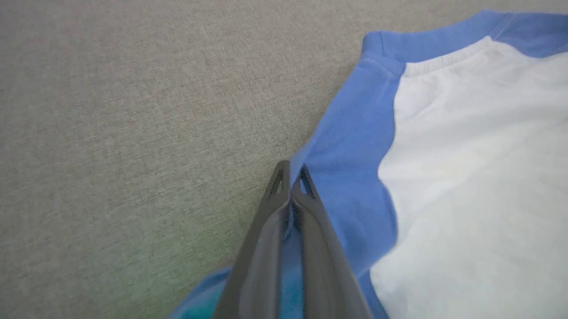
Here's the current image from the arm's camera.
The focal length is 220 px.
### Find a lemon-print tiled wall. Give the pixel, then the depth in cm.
I can't see the lemon-print tiled wall here.

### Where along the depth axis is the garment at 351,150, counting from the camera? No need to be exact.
12 centimetres.

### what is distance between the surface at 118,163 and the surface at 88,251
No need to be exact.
4 centimetres.

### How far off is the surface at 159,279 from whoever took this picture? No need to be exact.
9 centimetres.

